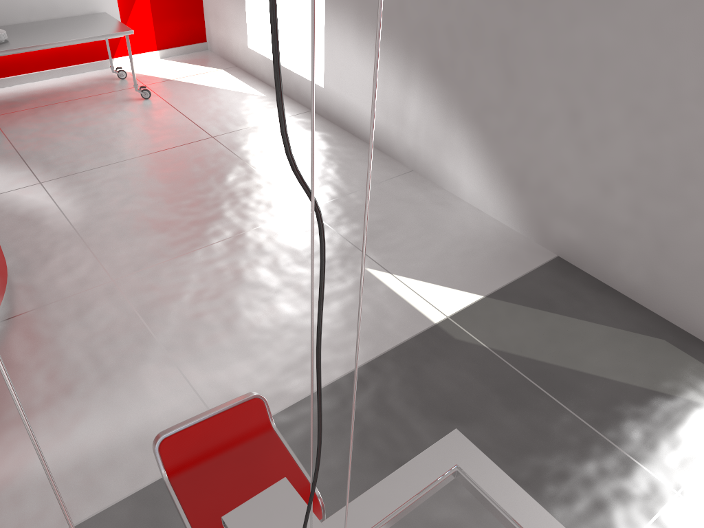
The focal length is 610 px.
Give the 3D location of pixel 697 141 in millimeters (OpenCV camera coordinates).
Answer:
(1856, -659, 3275)

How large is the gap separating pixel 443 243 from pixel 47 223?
2835 mm

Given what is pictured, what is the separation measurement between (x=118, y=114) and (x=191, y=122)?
28.9 inches

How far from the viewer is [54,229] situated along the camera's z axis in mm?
4292

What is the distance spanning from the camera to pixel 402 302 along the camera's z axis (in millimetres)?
3827

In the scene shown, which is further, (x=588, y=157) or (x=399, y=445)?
(x=588, y=157)

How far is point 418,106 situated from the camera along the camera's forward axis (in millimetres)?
4890

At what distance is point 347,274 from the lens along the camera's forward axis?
4.03m

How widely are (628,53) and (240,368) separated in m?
2.77

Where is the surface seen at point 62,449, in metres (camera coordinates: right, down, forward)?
(-1.36, 0.87, 2.87)

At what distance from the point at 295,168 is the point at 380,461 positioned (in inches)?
105

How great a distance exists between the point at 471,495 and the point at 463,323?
2.08 meters

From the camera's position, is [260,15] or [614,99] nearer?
[614,99]

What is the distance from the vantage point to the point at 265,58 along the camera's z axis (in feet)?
21.2

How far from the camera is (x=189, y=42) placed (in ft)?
23.9

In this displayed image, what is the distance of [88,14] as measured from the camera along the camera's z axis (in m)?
6.10

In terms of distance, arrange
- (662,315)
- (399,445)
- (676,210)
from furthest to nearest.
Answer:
(662,315)
(676,210)
(399,445)

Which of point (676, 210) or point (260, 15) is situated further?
point (260, 15)

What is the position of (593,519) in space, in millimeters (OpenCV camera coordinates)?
(1070, 1131, 2700)

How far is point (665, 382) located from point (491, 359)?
3.12 feet

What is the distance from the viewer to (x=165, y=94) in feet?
20.7

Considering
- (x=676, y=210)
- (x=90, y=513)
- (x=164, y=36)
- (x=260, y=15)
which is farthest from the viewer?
(x=164, y=36)

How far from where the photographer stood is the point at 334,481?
2.80 meters
